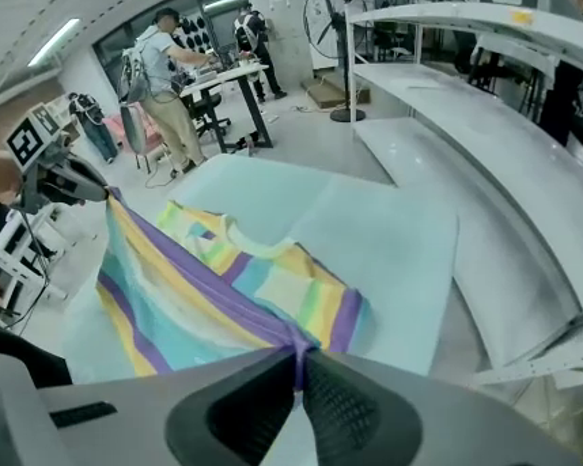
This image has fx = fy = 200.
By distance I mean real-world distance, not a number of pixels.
**Question:** I'd like to know the distance between the point at (317,223) and the point at (302,237).
**Answer:** 3.6 cm

**Question:** how far away is the point at (258,94) from the camera in this shot
**Answer:** 317.1 cm

**Question:** Is the point at (302,237) more in the foreground than the point at (356,299)? (Y/N)
**Answer:** N

**Question:** Judging by depth only, is the point at (129,155) nearer to the viewer than the point at (317,223)? (Y/N)
**Answer:** N

**Question:** Give the depth of the point at (306,264) relative to the camera.
**Answer:** 26.3 cm

**Question:** What distance separates the point at (193,155) from the camera?
**Answer:** 182.9 cm

**Question:** Based on this photo, what's the distance between the point at (258,94) and the point at (129,155)?
**Answer:** 252.3 cm

